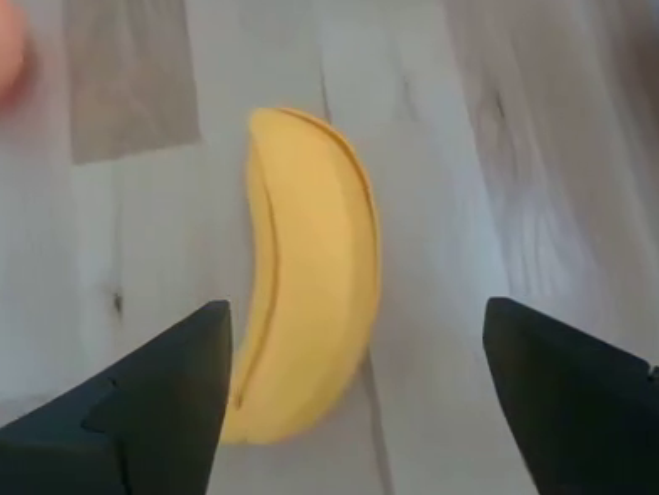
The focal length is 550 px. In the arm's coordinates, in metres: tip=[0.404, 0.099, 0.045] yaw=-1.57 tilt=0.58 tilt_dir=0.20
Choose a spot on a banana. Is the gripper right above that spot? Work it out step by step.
Banana: at (315, 298)
Spot straight below the gripper: (364, 323)
Offset right in the image ≈ -0.012 m
Offset up in the image ≈ 0.006 m
Image right, in the arm's axes = (cos(yaw), sin(yaw)) = (cos(-1.57), sin(-1.57)) = (0.001, -1.000)
Image up, in the arm's axes = (-sin(yaw), cos(yaw)) = (1.000, 0.001)
Move = offset right · image right + offset up · image up = -0.012 · (0.001, -1.000) + 0.006 · (1.000, 0.001) = (0.006, 0.012) m
New position = tip + move = (0.404, 0.099) + (0.006, 0.012) = (0.410, 0.111) m
Distance to move = √(0.006² + 0.012²) = 0.013 m
Lined up (within 0.02 m)? 0.013 < 0.02, so yes
